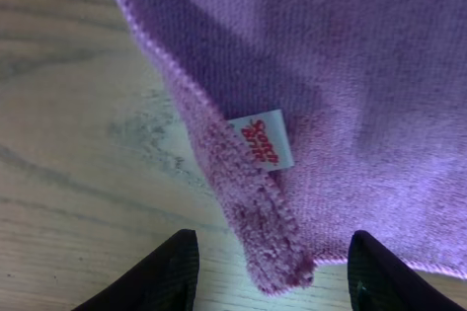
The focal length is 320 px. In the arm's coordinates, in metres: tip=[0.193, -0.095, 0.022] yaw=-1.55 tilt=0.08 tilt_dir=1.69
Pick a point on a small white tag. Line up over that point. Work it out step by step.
Small white tag: pixel (260, 128)
Where the gripper would land: (269, 233)
Offset right in the picture ≈ -0.006 m
Offset up in the picture ≈ 0.023 m
Picture right, in the arm's axes = (cos(yaw), sin(yaw)) = (cos(-1.55), sin(-1.55)) = (0.021, -1.000)
Picture up, in the arm's axes = (-sin(yaw), cos(yaw)) = (1.000, 0.021)
Move = offset right × picture right + offset up × picture up = -0.006 × (0.021, -1.000) + 0.023 × (1.000, 0.021) = (0.023, 0.006) m
New position = tip + move = (0.193, -0.095) + (0.023, 0.006) = (0.216, -0.089) m
Distance to move = √(0.023² + 0.006²) = 0.024 m
Lined up before moving (within 0.02 m)? 0.024 ≥ 0.02, so no
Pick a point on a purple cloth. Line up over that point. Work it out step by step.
Purple cloth: pixel (411, 52)
Where the gripper would land: (269, 233)
Offset right in the picture ≈ 0.042 m
Offset up in the picture ≈ 0.051 m
Picture right, in the arm's axes = (cos(yaw), sin(yaw)) = (cos(-1.55), sin(-1.55)) = (0.021, -1.000)
Picture up, in the arm's axes = (-sin(yaw), cos(yaw)) = (1.000, 0.021)
Move = offset right × picture right + offset up × picture up = 0.042 × (0.021, -1.000) + 0.051 × (1.000, 0.021) = (0.052, -0.041) m
New position = tip + move = (0.193, -0.095) + (0.052, -0.041) = (0.245, -0.136) m
Distance to move = √(0.052² + (-0.041)²) = 0.066 m
Lined up before moving (within 0.02 m)? 0.066 ≥ 0.02, so no
